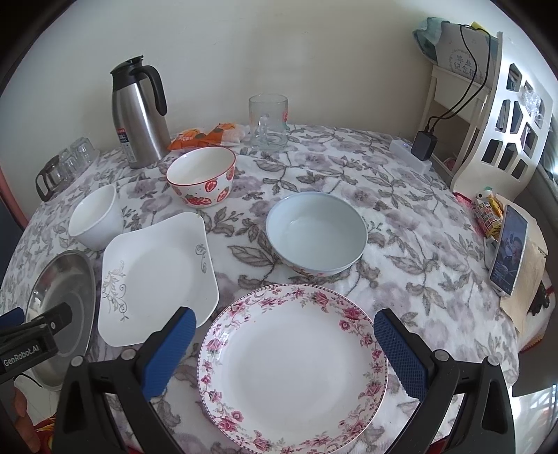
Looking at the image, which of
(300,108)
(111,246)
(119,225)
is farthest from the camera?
(300,108)

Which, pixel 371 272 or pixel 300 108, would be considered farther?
pixel 300 108

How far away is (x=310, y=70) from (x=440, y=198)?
0.463 m

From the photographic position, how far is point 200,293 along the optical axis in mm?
225

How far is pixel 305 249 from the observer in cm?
26.2

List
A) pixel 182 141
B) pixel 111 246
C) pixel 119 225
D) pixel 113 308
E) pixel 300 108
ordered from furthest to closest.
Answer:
pixel 300 108 → pixel 182 141 → pixel 119 225 → pixel 111 246 → pixel 113 308

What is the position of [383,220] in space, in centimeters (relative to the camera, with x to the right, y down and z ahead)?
(16.2, -4.1, 31.7)

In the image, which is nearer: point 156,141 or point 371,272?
point 371,272

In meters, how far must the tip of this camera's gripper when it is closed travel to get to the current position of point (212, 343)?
0.110

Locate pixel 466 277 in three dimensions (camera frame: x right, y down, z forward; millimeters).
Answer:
(300, 51, 254)

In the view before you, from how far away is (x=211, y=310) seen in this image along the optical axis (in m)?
0.199

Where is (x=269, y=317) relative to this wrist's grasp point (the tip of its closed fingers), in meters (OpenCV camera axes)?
(-0.016, 0.040, 0.094)

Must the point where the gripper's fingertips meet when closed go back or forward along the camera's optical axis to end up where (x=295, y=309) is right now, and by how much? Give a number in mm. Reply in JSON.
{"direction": "forward", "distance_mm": 98}

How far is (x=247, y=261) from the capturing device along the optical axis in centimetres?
27.0

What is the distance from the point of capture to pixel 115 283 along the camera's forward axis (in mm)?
228

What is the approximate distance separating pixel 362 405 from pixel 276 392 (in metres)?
0.087

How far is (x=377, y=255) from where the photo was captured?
0.911 feet

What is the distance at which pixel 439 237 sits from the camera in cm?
30.0

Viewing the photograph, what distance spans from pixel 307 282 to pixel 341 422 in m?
0.167

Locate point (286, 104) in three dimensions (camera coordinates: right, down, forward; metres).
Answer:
(0.007, -0.285, 0.366)

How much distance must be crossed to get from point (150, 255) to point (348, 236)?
273 mm

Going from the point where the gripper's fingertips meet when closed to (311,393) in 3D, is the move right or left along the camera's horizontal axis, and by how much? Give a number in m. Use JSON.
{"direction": "right", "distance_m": 0.027}

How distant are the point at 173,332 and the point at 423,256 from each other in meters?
0.328

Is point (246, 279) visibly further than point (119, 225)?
No

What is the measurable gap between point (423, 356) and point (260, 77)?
64.0 centimetres

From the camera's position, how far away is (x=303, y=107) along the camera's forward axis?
0.522 metres

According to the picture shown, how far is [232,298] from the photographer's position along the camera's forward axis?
239mm
